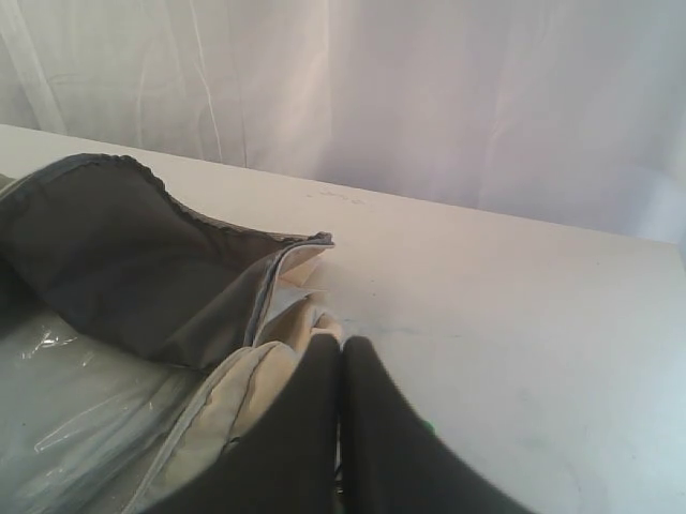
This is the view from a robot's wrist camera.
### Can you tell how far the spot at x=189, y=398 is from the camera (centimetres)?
47 centimetres

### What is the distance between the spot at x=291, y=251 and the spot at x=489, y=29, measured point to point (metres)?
0.40 metres

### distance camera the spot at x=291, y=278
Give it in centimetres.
62 centimetres

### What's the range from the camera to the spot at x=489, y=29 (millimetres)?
673 millimetres

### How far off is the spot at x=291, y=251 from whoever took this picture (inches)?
19 inches

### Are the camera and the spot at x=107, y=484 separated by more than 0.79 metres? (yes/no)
No

